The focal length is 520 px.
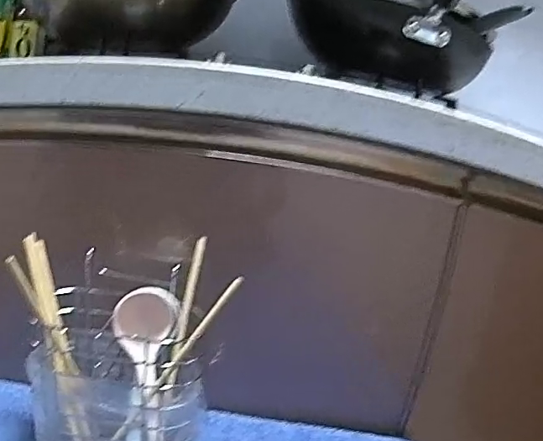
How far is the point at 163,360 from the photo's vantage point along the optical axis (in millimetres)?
396

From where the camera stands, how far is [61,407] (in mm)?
368

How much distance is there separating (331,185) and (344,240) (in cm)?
5.4

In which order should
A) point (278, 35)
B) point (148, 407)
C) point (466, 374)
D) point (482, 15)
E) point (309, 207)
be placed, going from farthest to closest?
point (278, 35), point (482, 15), point (466, 374), point (309, 207), point (148, 407)

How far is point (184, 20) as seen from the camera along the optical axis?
27.02 inches

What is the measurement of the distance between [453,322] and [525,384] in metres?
0.13

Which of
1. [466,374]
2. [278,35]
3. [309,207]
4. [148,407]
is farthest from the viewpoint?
[278,35]

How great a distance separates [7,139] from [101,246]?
142mm

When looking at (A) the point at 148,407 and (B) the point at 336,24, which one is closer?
(A) the point at 148,407

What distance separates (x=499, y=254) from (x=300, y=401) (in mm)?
262

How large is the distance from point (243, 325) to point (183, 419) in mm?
136

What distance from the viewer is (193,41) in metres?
0.75

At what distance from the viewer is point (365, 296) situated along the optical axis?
0.50m

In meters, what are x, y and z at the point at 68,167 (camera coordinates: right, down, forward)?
(-0.185, -0.056, 0.459)

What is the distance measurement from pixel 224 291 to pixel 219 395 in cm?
11.4

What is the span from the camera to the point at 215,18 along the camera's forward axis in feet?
2.36

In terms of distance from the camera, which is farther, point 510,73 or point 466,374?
point 510,73

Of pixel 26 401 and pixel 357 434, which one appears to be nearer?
pixel 26 401

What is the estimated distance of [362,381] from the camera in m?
0.52

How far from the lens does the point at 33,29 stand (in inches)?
34.90

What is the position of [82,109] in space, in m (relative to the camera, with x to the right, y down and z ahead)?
(-0.165, -0.109, 0.448)

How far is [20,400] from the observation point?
1.489ft

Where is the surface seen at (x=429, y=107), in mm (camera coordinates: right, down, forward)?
(146, -110, 460)
